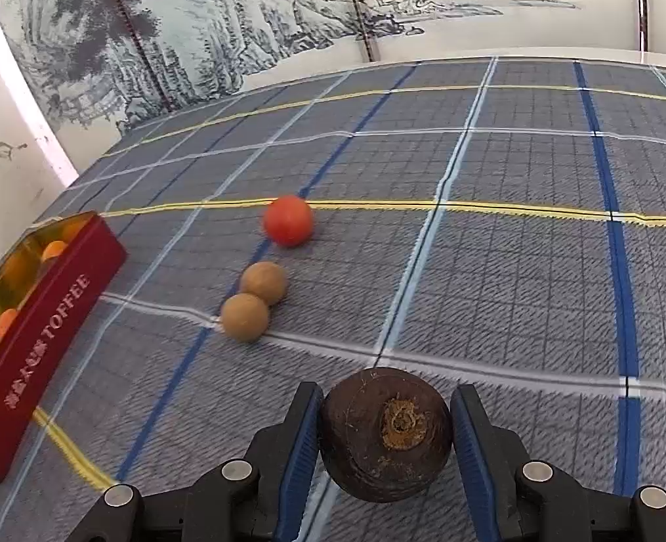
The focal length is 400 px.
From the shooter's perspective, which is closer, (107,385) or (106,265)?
(107,385)

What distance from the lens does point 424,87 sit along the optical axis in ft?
1.319

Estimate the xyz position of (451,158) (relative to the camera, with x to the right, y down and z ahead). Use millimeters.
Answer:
(84, -82, 275)

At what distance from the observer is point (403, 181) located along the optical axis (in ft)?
0.882

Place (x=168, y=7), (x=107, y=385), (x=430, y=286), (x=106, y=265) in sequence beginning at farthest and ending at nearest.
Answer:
1. (x=168, y=7)
2. (x=106, y=265)
3. (x=107, y=385)
4. (x=430, y=286)

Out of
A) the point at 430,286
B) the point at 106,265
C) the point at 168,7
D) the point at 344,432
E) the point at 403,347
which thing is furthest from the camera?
the point at 168,7

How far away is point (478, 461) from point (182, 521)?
0.209ft

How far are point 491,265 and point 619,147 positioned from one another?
0.158 metres

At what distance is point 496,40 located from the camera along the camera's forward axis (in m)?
0.561

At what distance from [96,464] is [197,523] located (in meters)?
0.162

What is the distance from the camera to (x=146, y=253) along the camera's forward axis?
320 mm

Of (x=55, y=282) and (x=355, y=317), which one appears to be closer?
(x=355, y=317)

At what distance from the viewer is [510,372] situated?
0.470 ft

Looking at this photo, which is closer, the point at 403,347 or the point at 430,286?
the point at 403,347

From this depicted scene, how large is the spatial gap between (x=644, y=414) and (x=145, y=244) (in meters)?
0.365

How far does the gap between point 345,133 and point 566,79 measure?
243mm

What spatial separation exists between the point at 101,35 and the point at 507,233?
1004 mm

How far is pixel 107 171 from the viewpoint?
61.7cm

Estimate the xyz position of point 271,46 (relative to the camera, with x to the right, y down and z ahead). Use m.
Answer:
(-0.133, -0.441, 0.706)

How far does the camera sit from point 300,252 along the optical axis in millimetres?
245

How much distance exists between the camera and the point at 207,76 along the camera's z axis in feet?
2.565

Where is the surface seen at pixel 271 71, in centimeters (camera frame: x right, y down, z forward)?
(-13.3, -40.3, 74.6)

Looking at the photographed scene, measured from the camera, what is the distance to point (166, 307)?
0.820 ft
